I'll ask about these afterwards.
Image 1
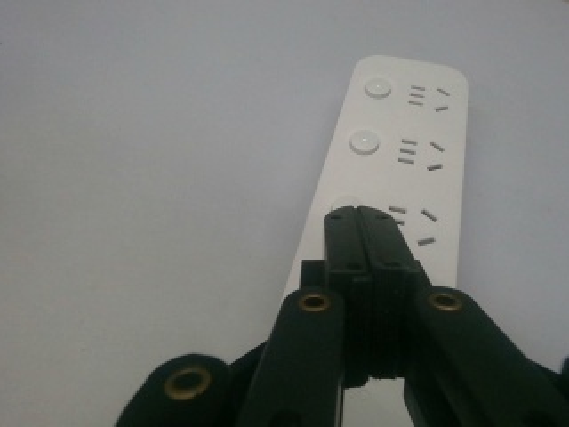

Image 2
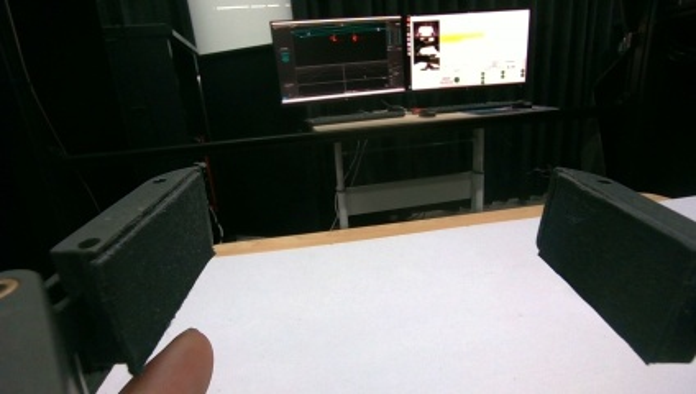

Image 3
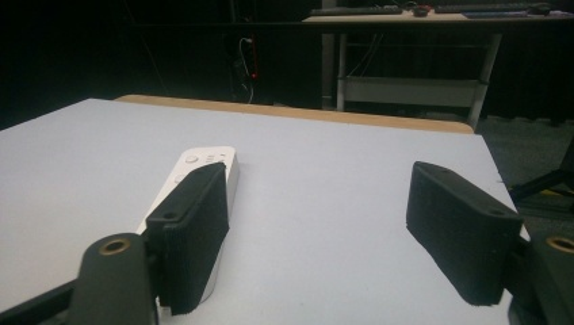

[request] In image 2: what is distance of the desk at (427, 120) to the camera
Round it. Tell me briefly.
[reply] Close to 141 cm.
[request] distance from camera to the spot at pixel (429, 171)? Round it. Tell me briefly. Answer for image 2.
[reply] About 244 cm.
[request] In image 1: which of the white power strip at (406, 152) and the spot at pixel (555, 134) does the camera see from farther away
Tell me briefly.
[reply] The spot at pixel (555, 134) is further away.
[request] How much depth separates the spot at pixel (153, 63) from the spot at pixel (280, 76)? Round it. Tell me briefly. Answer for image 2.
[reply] Around 31 cm deeper.
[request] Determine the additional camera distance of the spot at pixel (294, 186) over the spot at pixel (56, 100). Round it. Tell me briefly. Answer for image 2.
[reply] Around 101 cm, I think.
